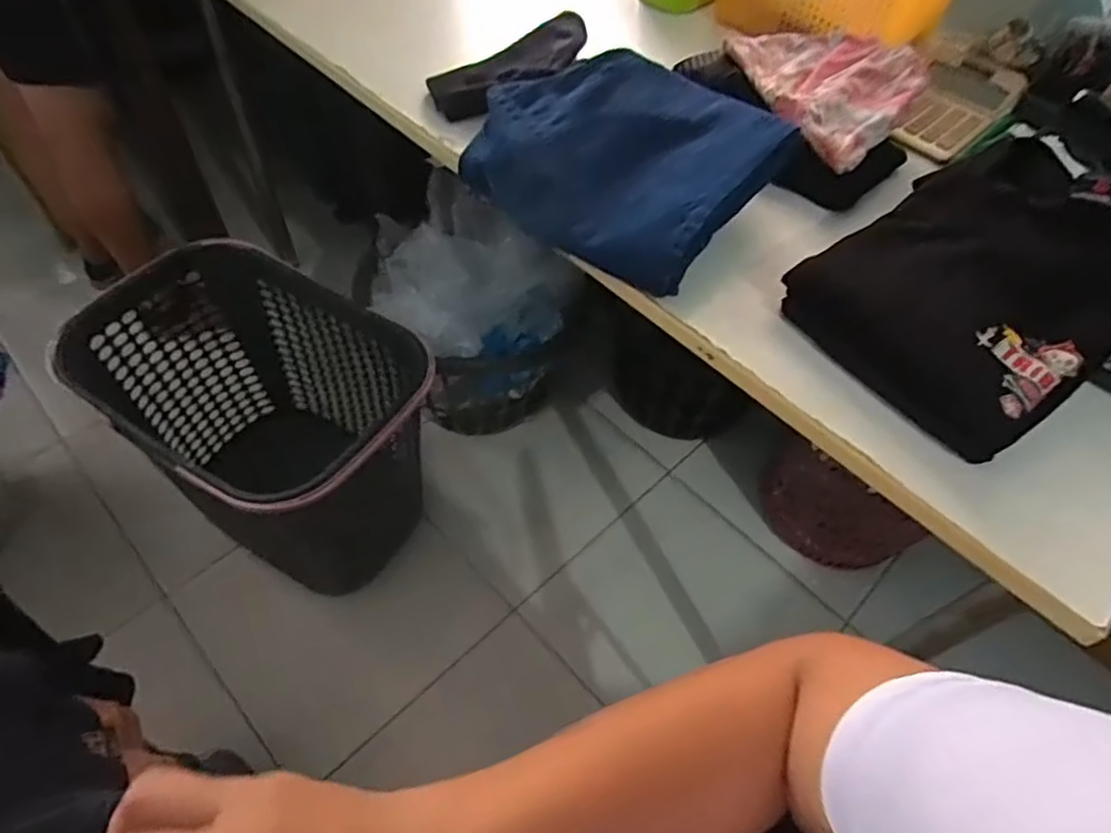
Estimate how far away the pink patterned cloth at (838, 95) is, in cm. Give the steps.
Endpoints: (726, 39), (857, 166)
Real span ≈ 18.1 cm
Span in pixels = √((857 − 726)² + (166 − 39)²) = 182 px
Focal length ≈ 660 px
Distance = focal length × real span / span in pixels = 660 × 18.1 / 182 = 65.6 cm
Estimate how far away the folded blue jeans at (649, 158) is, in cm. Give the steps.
Endpoints: (488, 92), (738, 212)
Real span ≈ 24.5 cm
Span in pixels = √((738 − 488)² + (212 − 92)²) = 277 px
Distance = focal length × real span / span in pixels = 660 × 24.5 / 277 = 58.4 cm
